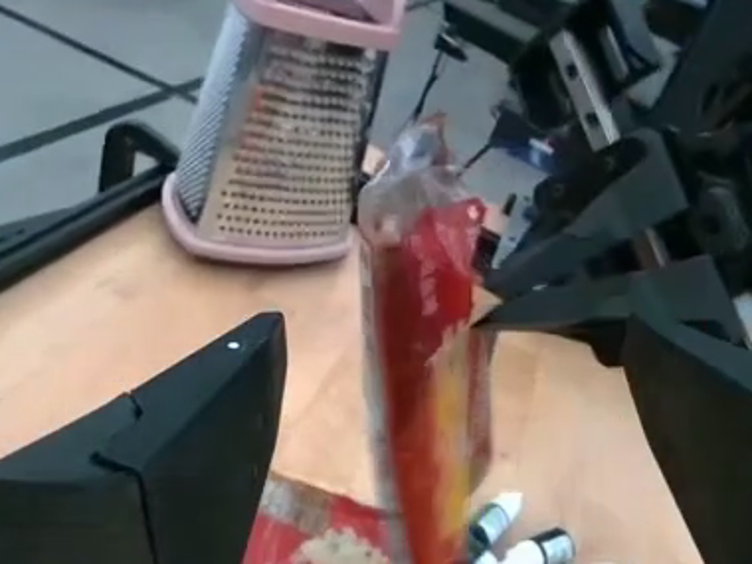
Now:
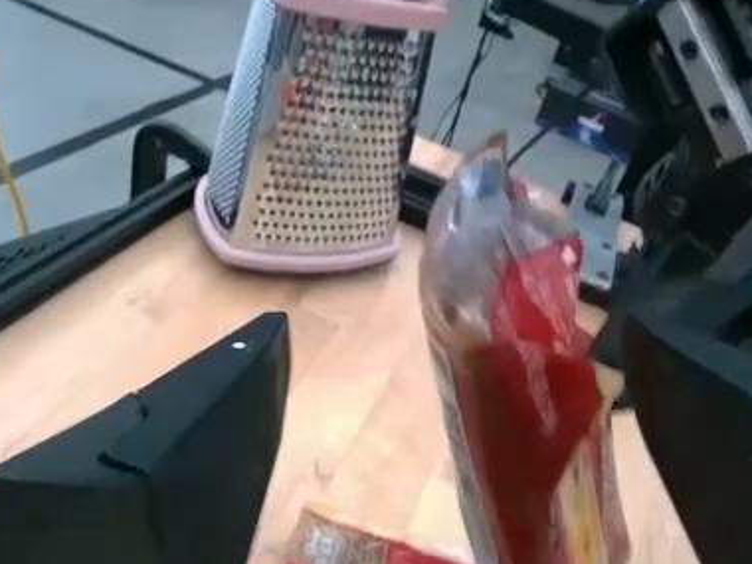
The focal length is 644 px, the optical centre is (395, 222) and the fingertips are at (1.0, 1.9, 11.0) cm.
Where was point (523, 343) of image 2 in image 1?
[423, 255]
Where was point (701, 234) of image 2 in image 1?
[571, 209]
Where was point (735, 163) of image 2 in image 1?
[597, 155]
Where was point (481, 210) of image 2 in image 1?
[411, 167]
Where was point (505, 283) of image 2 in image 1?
[420, 223]
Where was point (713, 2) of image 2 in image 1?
[588, 37]
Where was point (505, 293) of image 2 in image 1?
[419, 228]
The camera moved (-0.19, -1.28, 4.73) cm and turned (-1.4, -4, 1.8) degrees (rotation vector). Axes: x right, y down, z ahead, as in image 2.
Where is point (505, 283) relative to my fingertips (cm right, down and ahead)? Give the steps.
Same point in image 1: (420, 223)
Lens distortion: small
Corrected for the turn = (420, 223) rotated by (1.4, 4, -1.8) degrees = (465, 206)
Shift in y = 206 - 283 = -77 px
Pixels from centre = 206 - 222 = -16 px
Depth = (focal length * move down - pixels from centre * move ahead) / shift = (644 * (-1.28) - (-16) * 4.73) / (-77) = (-824.32 - (-75.68)) / (-77) = -748.64 / (-77) = 9.7 cm
Right of the camera = (x - centre x) * depth / focal length = (505 - 395) * 9.7 / 644 = 1.7 cm
Down from the camera = (y - centre y) * depth / focal length = (283 - 222) * 9.7 / 644 = 0.9 cm
Offset = (right, down, depth) - fingertips = (1.7, 0.9, 9.7) - (1.0, 1.9, 11.0) = (0.7, -1.0, -1.3) cm
If I closed now, would that point be between the fingertips? maybe
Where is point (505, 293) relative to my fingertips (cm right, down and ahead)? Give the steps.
Same point in image 1: (419, 228)
Lens distortion: small
Corrected for the turn = (419, 228) rotated by (1.4, 4, -1.8) degrees = (464, 211)
Shift in y = 211 - 293 = -82 px
Pixels from centre = 211 - 222 = -11 px
Depth = (focal length * move down - pixels from centre * move ahead) / shift = (644 * (-1.28) - (-11) * 4.73) / (-82) = (-824.32 - (-52.03)) / (-82) = -772.29 / (-82) = 9.4 cm
Right of the camera = (x - centre x) * depth / focal length = (505 - 395) * 9.4 / 644 = 1.6 cm
Down from the camera = (y - centre y) * depth / focal length = (293 - 222) * 9.4 / 644 = 1.0 cm
Offset = (right, down, depth) - fingertips = (1.6, 1.0, 9.4) - (1.0, 1.9, 11.0) = (0.6, -0.9, -1.6) cm
If I closed now, would that point be between the fingertips? maybe
